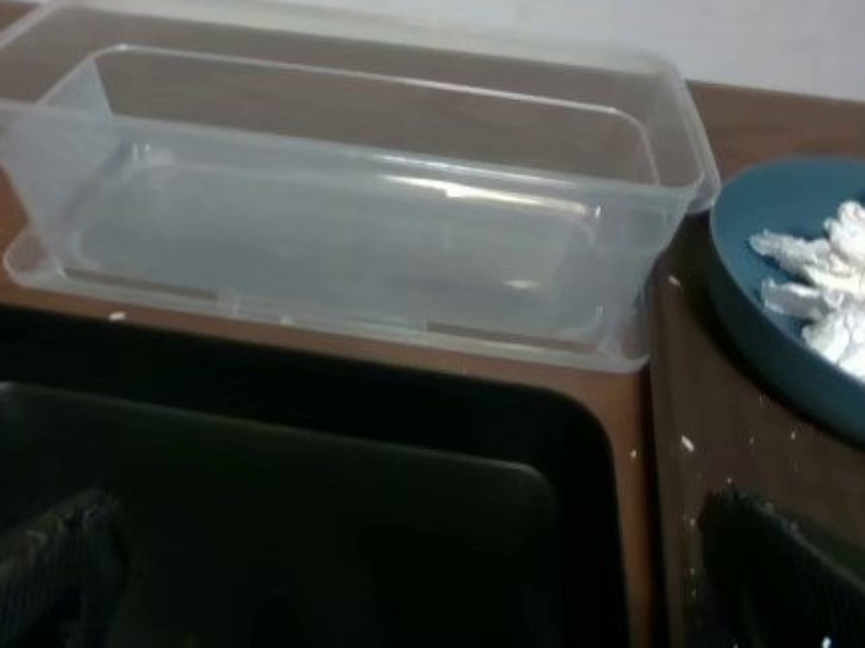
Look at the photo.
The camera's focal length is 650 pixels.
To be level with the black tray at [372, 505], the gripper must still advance 117mm.
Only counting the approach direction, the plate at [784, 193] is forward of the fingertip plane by 293mm.
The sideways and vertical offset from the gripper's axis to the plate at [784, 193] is 219mm to the right and 42mm down.
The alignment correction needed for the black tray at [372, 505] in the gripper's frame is 14mm to the left and 112mm down.
